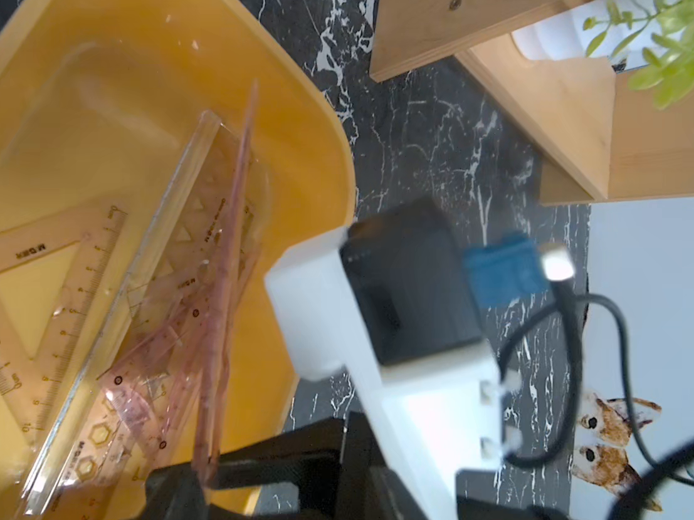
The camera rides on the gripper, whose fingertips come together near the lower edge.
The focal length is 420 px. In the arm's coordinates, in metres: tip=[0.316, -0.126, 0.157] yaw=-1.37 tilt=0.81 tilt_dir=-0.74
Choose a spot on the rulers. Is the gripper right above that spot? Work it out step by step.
Rulers: pixel (116, 330)
Going straight down, the gripper lands at: (97, 362)
Error right in the picture ≈ 0.009 m
Error up in the picture ≈ 0.014 m
Picture right, in the arm's axes = (cos(yaw), sin(yaw)) = (cos(-1.37), sin(-1.37)) = (0.199, -0.980)
Picture up, in the arm's axes = (-sin(yaw), cos(yaw)) = (0.980, 0.199)
Move = error right × picture right + error up × picture up = 0.009 × (0.199, -0.980) + 0.014 × (0.980, 0.199) = (0.016, -0.006) m
Target = tip + move = (0.316, -0.126) + (0.016, -0.006) = (0.332, -0.132) m
Distance to move = √(0.016² + (-0.006)²) = 0.017 m
Lined up (within 0.02 m)? 0.017 < 0.02, so yes
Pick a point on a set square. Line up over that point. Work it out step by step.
Set square: pixel (32, 303)
Going straight down, the gripper lands at: (97, 362)
Error right in the picture ≈ -0.026 m
Error up in the picture ≈ 0.029 m
Picture right, in the arm's axes = (cos(yaw), sin(yaw)) = (cos(-1.37), sin(-1.37)) = (0.199, -0.980)
Picture up, in the arm's axes = (-sin(yaw), cos(yaw)) = (0.980, 0.199)
Move = error right × picture right + error up × picture up = -0.026 × (0.199, -0.980) + 0.029 × (0.980, 0.199) = (0.023, 0.031) m
Target = tip + move = (0.316, -0.126) + (0.023, 0.031) = (0.339, -0.095) m
Distance to move = √(0.023² + 0.031²) = 0.039 m
Lined up already (within 0.02 m)? 0.039 ≥ 0.02, so no
